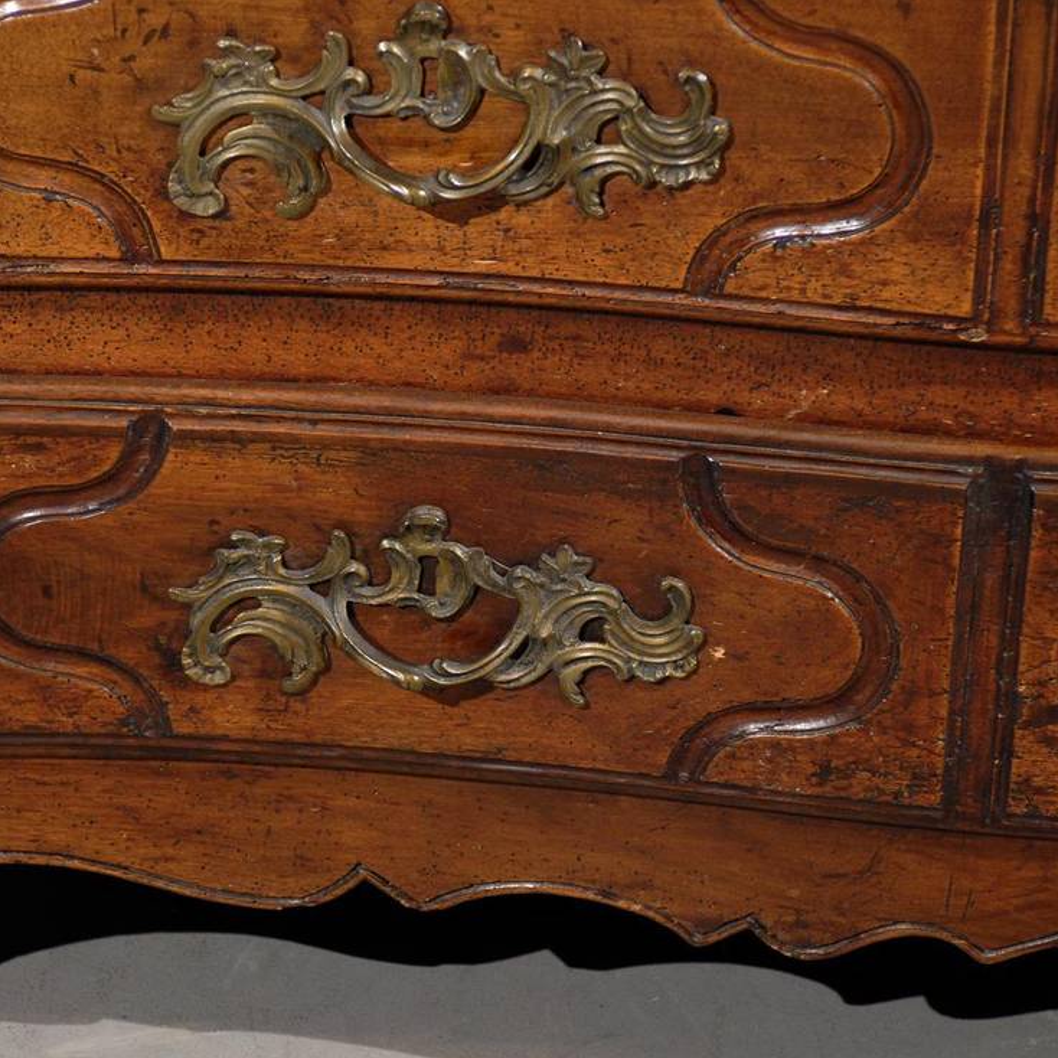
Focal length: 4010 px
Q: Let me know whether the brass hardware seen at (447, 107) is farther from the camera than 0.7 m. Write 1 for yes and 0 for no.
A: 1
Q: Distance of pixel (662, 388) from the lens?
A: 1.62 m.
Q: distance camera pixel (682, 270)
A: 1.60 m.
Q: Report the depth value at pixel (245, 277).
A: 1.63 m.
Q: Where along the depth axis is pixel (943, 65), counting from the camera?
A: 1.54 m.
Q: how far is it pixel (662, 388) to the brass hardware seen at (447, 107)
A: 0.15 m.
